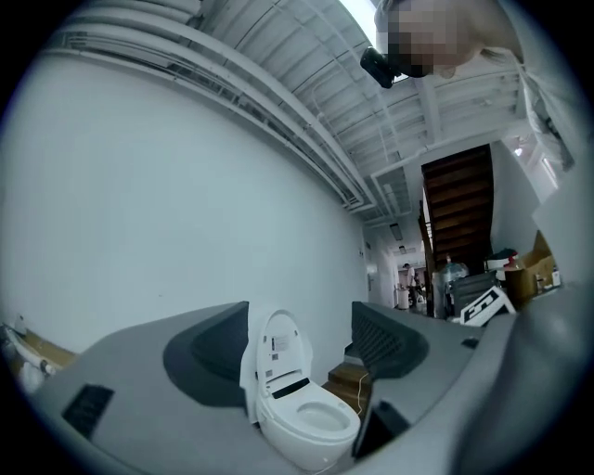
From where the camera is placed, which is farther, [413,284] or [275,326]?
[413,284]

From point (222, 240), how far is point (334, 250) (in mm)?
1351

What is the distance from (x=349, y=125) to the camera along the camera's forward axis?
53.26 inches

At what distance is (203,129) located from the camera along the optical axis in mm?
803

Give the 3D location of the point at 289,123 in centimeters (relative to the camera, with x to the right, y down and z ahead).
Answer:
(-8.7, -104.3, 108.4)

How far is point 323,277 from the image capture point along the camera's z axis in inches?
56.86

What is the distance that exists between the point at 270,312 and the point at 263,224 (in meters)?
0.64

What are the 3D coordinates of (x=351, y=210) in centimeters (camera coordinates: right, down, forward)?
(97.3, -48.9, 246.7)

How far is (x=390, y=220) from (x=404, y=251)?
3.30 meters

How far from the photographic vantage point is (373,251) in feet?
10.40

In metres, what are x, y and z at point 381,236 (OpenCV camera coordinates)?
(2.612, -0.014, 4.010)

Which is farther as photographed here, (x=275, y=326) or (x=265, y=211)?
(x=265, y=211)

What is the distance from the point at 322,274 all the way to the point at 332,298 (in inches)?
12.88

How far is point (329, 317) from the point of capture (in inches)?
53.20

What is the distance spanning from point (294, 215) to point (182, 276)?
1.03 meters

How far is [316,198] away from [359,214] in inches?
67.49

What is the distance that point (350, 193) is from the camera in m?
2.23

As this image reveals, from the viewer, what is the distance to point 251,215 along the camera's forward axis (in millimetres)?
991

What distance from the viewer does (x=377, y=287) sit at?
9.360ft

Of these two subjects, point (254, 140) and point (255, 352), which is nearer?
point (255, 352)

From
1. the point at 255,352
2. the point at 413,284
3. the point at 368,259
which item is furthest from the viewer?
the point at 413,284

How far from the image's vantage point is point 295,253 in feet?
4.01

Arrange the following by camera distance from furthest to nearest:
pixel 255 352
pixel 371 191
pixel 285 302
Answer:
pixel 371 191, pixel 285 302, pixel 255 352
